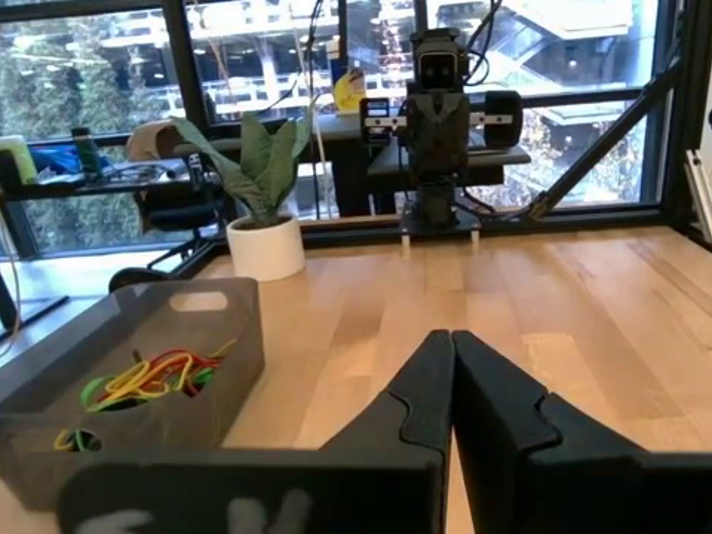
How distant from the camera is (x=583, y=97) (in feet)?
11.098

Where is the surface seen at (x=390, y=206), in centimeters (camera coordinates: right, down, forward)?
(8.5, -14.1, 113.1)

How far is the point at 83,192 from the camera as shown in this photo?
2.156 metres

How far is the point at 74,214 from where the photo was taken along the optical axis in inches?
148.86

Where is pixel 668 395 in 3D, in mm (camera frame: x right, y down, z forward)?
(238, 98, 340)

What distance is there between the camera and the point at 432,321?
50.5cm

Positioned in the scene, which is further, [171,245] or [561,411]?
[171,245]

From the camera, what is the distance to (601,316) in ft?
1.522

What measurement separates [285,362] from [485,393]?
401 millimetres

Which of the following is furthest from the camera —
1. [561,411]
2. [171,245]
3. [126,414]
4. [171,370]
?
[171,245]

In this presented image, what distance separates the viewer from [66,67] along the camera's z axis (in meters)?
3.200

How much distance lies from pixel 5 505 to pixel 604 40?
3958 mm

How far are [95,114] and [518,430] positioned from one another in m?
3.763

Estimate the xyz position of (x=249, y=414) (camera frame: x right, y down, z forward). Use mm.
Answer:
(-84, 119, 394)

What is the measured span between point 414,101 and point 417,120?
2.1 cm

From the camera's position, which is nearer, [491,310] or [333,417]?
[333,417]

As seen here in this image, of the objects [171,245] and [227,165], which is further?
[171,245]

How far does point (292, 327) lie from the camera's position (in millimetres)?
536

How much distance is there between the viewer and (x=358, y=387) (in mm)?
409

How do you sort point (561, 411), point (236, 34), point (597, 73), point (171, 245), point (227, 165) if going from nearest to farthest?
point (561, 411) → point (227, 165) → point (236, 34) → point (597, 73) → point (171, 245)

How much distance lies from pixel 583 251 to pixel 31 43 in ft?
12.083

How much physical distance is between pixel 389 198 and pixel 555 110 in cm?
289.7

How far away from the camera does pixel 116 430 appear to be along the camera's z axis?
0.958 feet
